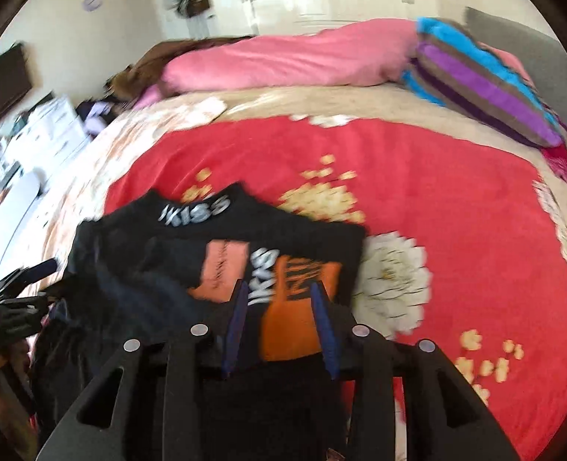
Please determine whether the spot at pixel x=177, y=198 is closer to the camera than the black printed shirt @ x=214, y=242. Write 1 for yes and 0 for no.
0
